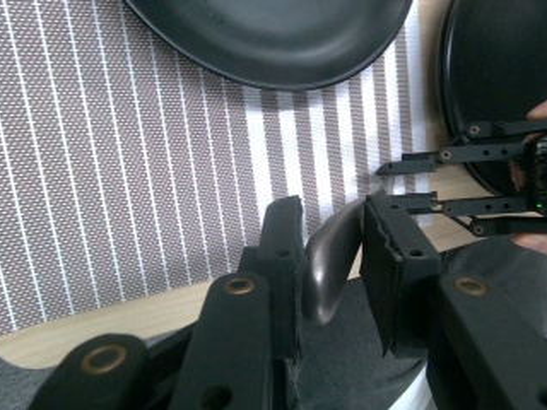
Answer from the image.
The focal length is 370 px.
Find the distance between the point at (327, 183) and the point at (440, 58).
A. 0.12m B. 0.06m
A
Find the distance between the point at (221, 140) and the point at (452, 168).
A. 0.20m B. 0.45m
A
Find the distance between the point at (520, 269) and the point at (152, 111).
A. 0.49m B. 0.70m
A
From the camera, how far is the point at (221, 140)?
A. 0.11m B. 0.23m
B
Check: the point at (440, 58) nearer than 0.1m to camera?
A. No B. Yes
A
Determine whether the point at (166, 265) is located at a distance greater than 0.1m from the camera.
A. No B. Yes
B
